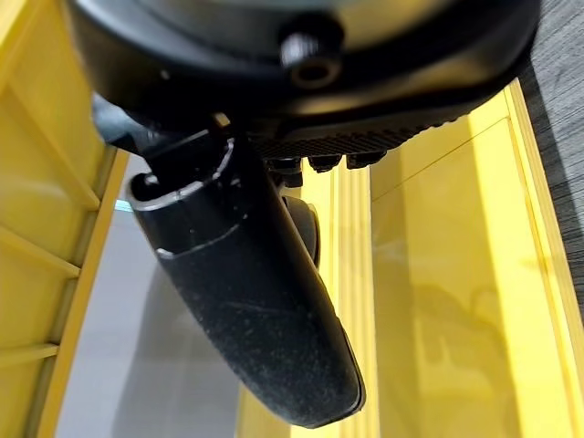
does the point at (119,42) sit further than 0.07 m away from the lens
No.
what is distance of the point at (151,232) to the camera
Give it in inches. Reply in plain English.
The camera sees the point at (151,232) at a depth of 2.4 in.
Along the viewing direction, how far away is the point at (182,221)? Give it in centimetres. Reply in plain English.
The range from the camera to the point at (182,221) is 5.9 cm.
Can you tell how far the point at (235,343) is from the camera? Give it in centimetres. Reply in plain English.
The point at (235,343) is at a depth of 7.2 cm.
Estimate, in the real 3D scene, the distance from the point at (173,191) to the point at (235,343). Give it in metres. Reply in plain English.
Between the point at (173,191) and the point at (235,343), the distance is 0.042 m.
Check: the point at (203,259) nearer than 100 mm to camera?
Yes.
